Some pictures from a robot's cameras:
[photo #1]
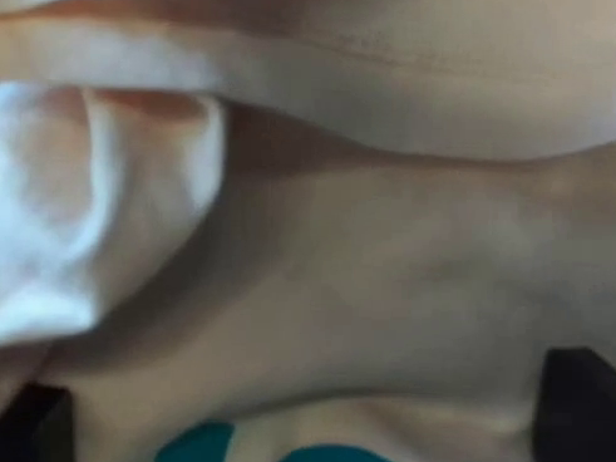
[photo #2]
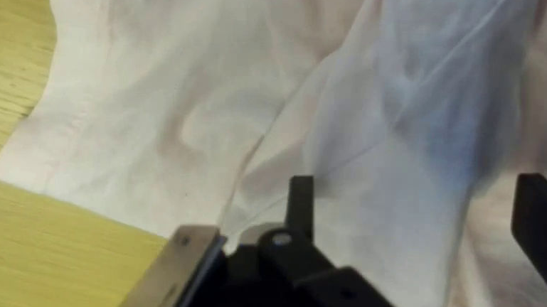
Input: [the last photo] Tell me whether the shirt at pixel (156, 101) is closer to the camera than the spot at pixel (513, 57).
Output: no
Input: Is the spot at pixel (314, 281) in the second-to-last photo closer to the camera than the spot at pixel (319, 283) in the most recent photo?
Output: no
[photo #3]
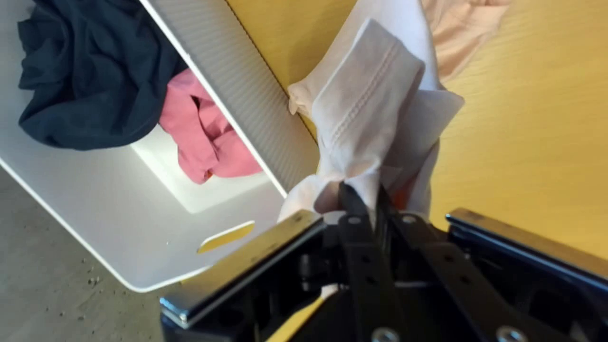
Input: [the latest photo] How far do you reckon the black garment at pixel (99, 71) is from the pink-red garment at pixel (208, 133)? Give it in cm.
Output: ~14.1 cm
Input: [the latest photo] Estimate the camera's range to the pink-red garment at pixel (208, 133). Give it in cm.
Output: ~43.3 cm
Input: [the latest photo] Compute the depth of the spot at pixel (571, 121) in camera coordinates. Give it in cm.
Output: ~38.4 cm
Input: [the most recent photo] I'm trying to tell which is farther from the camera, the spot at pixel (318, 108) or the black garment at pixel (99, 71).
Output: the black garment at pixel (99, 71)
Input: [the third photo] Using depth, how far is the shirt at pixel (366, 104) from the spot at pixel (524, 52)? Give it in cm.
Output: ~30.5 cm
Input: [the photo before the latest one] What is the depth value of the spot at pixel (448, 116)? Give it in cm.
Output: ~15.8 cm
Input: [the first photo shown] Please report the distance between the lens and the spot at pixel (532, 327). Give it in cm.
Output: ~16.8 cm
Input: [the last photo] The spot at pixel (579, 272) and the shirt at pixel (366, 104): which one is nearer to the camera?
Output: the spot at pixel (579, 272)
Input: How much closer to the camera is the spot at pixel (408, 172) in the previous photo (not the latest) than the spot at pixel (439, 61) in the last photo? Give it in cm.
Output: 21.5 cm
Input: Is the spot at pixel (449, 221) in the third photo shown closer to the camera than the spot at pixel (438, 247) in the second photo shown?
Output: yes
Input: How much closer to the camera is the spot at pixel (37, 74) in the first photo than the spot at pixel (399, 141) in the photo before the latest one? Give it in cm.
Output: 3.2 cm
